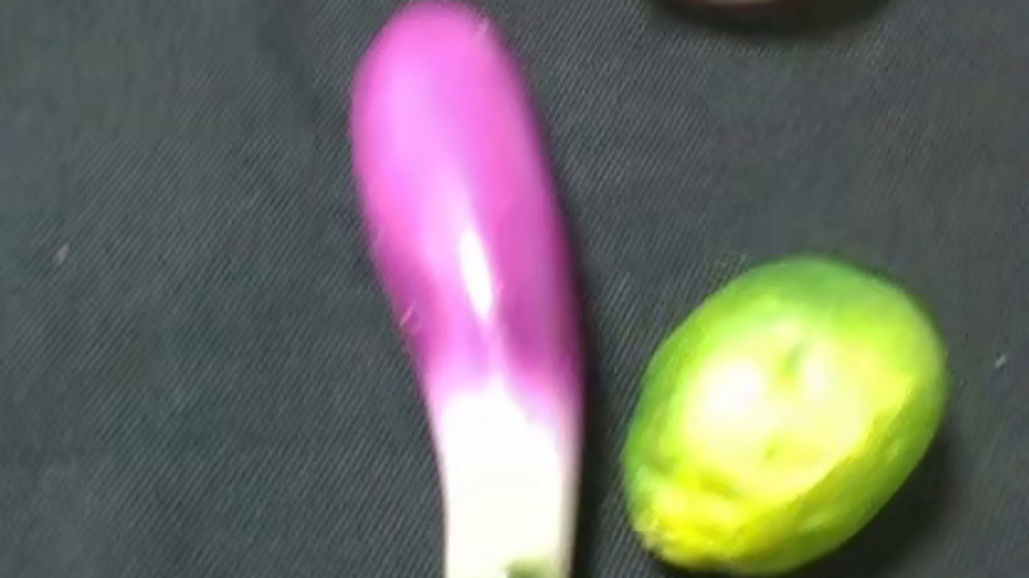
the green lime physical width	3.3 inches
